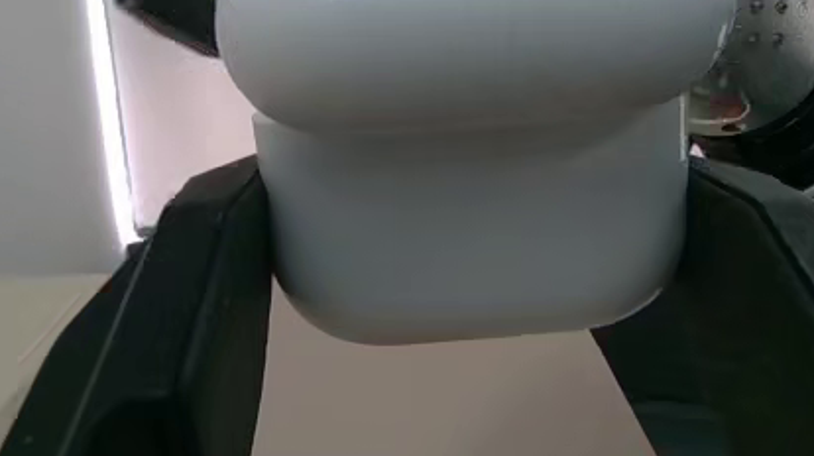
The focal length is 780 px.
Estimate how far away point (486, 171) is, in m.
0.088
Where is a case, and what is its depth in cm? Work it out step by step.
Location: (474, 148)
Edges: (255, 143), (683, 108)
Size in pixels = √((683 − 255)² + (143 − 108)²) = 429 px
Real size ≈ 4.9 cm
Distance = focal length × real size / size in pixels = 780 × 4.9 / 429 = 8.9 cm
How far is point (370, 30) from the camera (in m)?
0.074
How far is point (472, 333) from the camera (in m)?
0.093
